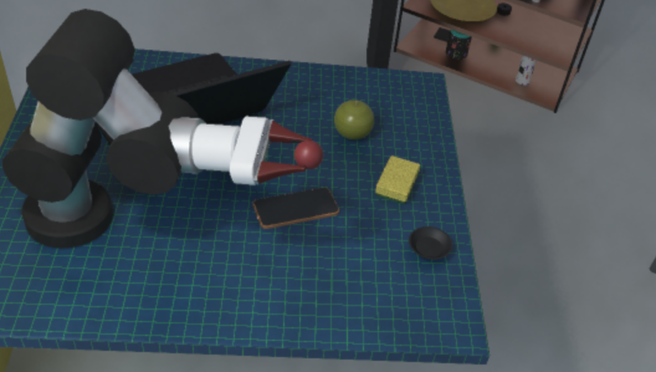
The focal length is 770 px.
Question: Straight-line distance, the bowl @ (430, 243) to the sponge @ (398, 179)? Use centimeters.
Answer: about 15 centimeters

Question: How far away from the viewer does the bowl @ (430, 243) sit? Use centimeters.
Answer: about 137 centimeters

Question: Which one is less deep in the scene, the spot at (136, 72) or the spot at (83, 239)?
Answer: the spot at (83, 239)

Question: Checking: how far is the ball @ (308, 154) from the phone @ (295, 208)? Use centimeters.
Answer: about 28 centimeters

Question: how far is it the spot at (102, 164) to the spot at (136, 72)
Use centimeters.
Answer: about 29 centimeters

